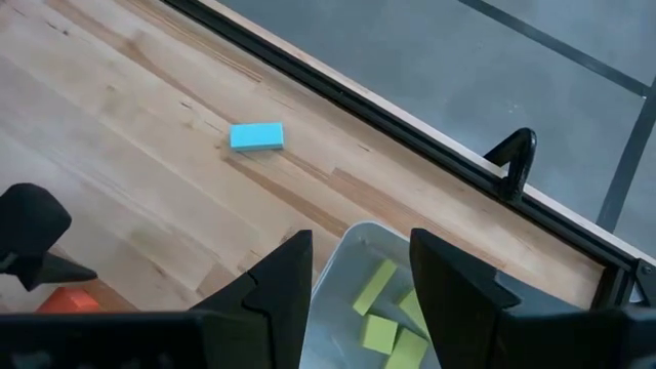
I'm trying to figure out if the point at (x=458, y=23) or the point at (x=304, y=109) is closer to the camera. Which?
point at (x=304, y=109)

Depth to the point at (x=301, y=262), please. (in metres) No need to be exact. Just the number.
0.08

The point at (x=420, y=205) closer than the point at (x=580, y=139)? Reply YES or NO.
YES

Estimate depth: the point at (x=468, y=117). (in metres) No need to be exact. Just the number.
1.39

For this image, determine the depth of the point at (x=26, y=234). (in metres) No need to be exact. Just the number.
0.24

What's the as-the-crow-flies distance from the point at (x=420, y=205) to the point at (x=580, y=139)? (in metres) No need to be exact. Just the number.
1.36

